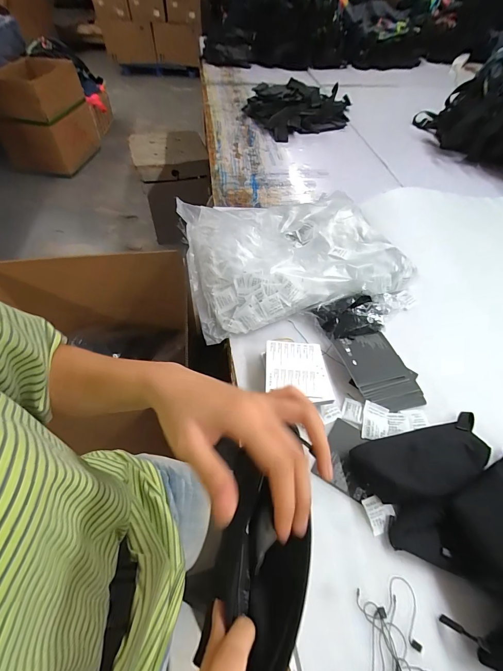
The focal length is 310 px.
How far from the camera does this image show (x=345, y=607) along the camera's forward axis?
0.360 m

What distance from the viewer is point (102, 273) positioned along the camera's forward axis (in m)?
1.043

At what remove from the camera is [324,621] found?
0.355 metres

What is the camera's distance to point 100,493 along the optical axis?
26.5 cm

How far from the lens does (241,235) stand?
0.642 metres

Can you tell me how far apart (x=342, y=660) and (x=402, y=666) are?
0.064 meters

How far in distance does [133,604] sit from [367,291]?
0.593 m

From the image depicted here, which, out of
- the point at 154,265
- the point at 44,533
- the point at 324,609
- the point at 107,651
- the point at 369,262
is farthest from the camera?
the point at 154,265

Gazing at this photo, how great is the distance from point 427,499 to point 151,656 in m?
0.378

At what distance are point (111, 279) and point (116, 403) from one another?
34.37 inches

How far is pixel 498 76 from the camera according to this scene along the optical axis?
43.63 inches

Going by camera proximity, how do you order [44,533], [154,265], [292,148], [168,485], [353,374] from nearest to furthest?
[44,533], [168,485], [353,374], [154,265], [292,148]

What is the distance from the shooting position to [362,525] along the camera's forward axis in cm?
41.3

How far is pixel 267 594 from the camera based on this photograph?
234mm

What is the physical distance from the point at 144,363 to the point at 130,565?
0.226m

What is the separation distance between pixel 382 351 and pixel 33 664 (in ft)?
1.770

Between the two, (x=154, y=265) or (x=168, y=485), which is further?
(x=154, y=265)

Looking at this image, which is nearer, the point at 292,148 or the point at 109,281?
the point at 109,281

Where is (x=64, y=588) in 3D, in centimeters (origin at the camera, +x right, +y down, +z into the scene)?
(-13.8, 18.6, 22.9)

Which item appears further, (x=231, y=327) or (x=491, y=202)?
(x=491, y=202)

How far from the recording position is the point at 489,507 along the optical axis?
387mm

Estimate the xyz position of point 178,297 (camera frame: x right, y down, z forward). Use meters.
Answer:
(-0.257, -0.133, 1.097)

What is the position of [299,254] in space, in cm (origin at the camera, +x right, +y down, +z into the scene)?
(9.8, -16.5, 63.4)
